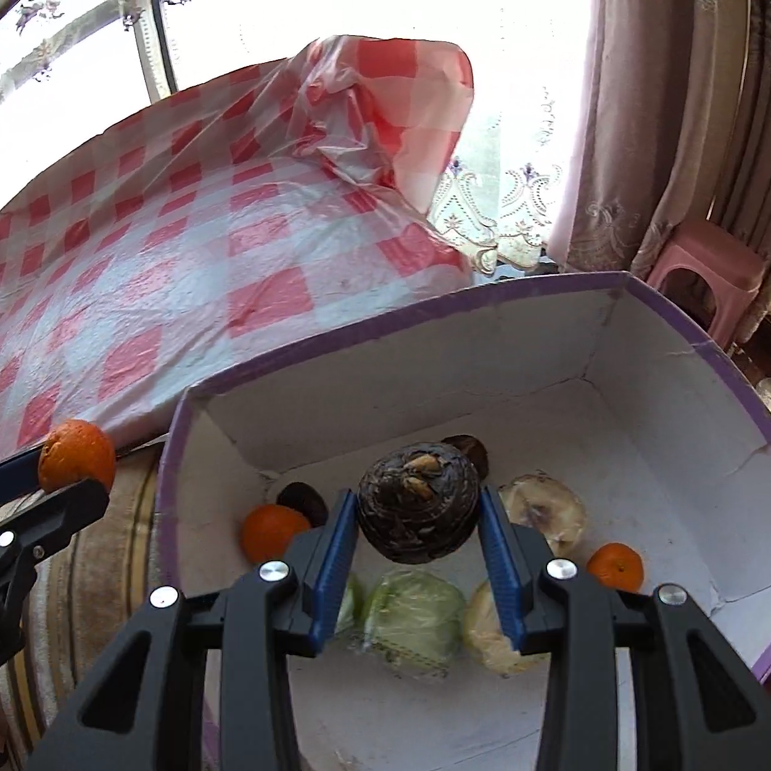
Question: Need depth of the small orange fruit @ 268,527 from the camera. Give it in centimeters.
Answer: approximately 19.9 centimeters

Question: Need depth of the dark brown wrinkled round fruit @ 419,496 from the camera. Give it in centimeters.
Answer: approximately 10.8 centimeters

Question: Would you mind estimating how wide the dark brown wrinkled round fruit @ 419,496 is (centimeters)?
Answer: approximately 3.6 centimeters

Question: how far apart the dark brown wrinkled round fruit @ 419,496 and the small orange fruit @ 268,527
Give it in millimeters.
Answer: approximately 133 millimeters

